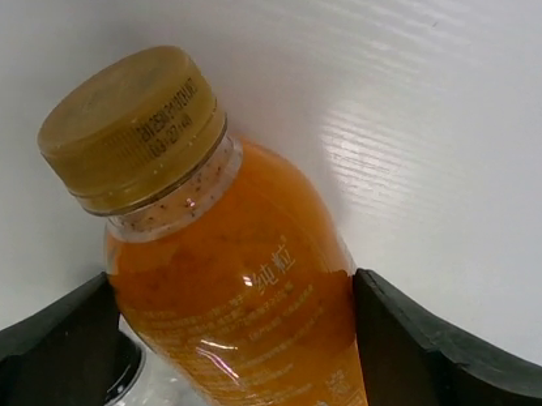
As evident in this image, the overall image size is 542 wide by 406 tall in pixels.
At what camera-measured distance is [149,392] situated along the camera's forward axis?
0.201 metres

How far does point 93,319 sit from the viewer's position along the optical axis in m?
0.117

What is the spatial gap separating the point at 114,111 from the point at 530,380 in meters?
0.094

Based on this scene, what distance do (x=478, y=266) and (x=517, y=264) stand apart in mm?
17

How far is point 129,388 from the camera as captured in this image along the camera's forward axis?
0.199 metres

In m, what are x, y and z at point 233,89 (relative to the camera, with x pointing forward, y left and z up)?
(0.168, 0.012, 0.037)

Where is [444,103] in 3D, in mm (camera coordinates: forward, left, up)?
(175, -58, 33)

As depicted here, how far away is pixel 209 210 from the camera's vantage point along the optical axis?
0.399 ft

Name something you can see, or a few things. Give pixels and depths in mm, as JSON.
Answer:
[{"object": "gold cap", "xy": [129, 127], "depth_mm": 110}]

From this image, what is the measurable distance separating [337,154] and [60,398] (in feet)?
0.400

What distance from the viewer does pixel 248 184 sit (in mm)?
127

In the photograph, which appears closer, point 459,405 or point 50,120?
point 459,405

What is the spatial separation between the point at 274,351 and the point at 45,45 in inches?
4.50

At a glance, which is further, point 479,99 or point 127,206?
point 479,99

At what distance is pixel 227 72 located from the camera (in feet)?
0.541

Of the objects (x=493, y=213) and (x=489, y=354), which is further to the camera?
(x=493, y=213)

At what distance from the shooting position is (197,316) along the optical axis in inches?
4.83

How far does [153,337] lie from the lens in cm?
13.1
